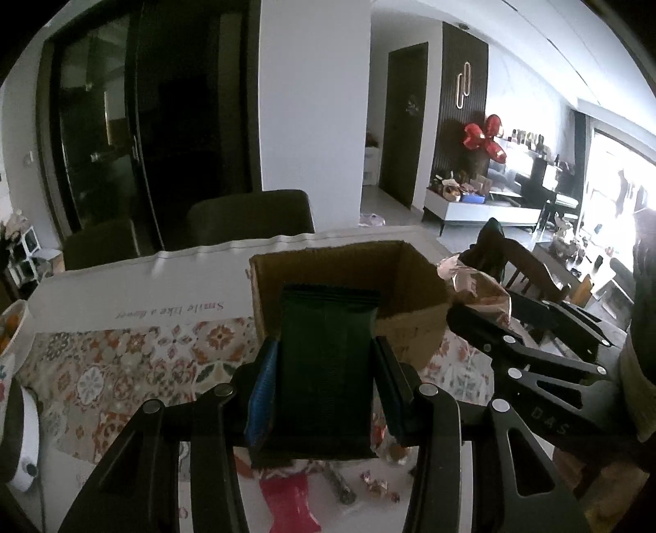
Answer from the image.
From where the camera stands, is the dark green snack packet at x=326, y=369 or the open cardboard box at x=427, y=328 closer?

The dark green snack packet.

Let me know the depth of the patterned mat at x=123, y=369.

Around 31.4 cm.

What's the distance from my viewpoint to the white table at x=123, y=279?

Around 51.3 cm.

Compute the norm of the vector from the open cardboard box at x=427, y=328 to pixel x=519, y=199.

Around 361.1 cm.

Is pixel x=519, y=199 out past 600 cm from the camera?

No.

